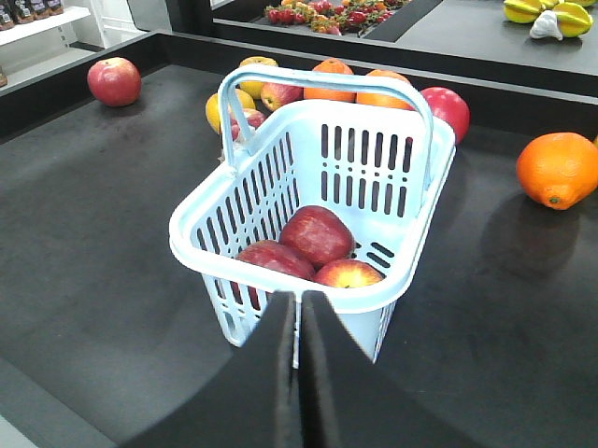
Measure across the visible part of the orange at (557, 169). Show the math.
True span ~ 9.6 cm
Edge pixels: (557, 132), (557, 209)
Span in the image = 209 - 132 = 77 px
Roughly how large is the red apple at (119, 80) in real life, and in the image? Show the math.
True span ~ 9.7 cm
Edge pixels: (88, 87), (140, 77)
Span in the image = sqrt((140 - 88)**2 + (87 - 77)**2) = 53 px
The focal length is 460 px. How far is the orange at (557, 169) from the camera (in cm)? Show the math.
Depth = focal length * true span / span in the image = 460 * 9.6 / 77 = 57.4 cm
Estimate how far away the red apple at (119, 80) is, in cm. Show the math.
Depth = focal length * true span / span in the image = 460 * 9.7 / 53 = 84.2 cm
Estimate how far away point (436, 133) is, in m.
0.475
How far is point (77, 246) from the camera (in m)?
0.595
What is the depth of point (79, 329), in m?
0.491
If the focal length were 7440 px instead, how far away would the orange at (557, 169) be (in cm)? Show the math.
Depth = focal length * true span / span in the image = 7440 * 9.6 / 77 = 927.6 cm
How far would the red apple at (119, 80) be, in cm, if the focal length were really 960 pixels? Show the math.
Depth = focal length * true span / span in the image = 960 * 9.7 / 53 = 175.7 cm
